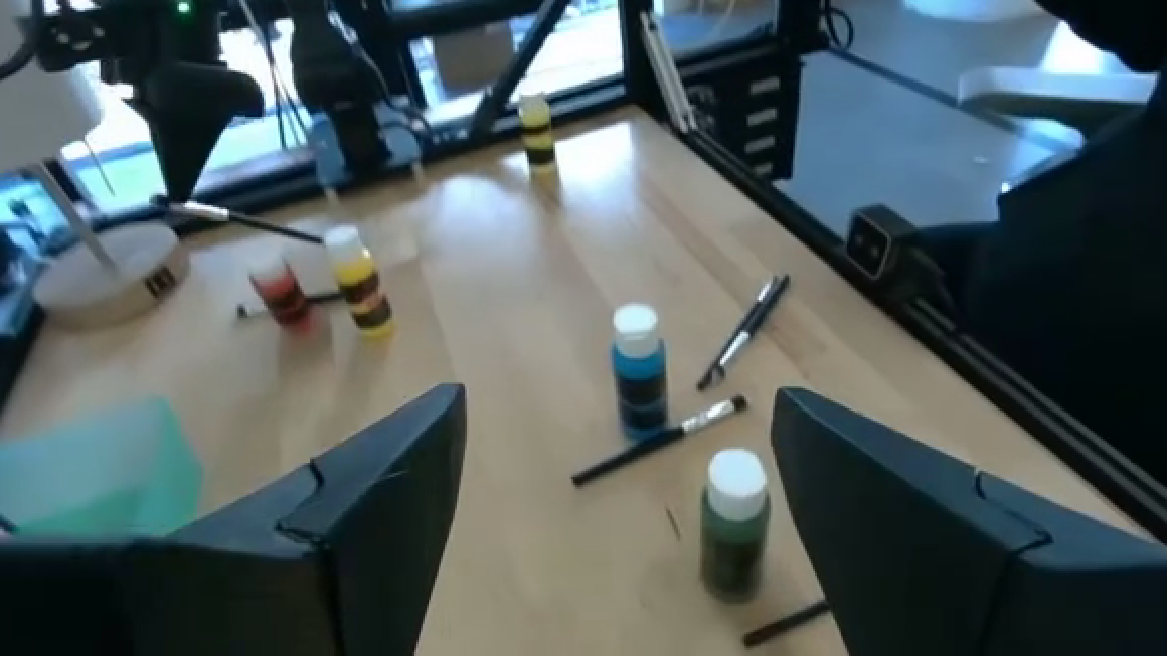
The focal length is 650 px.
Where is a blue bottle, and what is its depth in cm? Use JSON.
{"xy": [638, 353], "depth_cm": 39.6}
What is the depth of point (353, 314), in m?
0.56
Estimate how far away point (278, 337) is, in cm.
59.1
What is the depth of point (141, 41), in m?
0.42
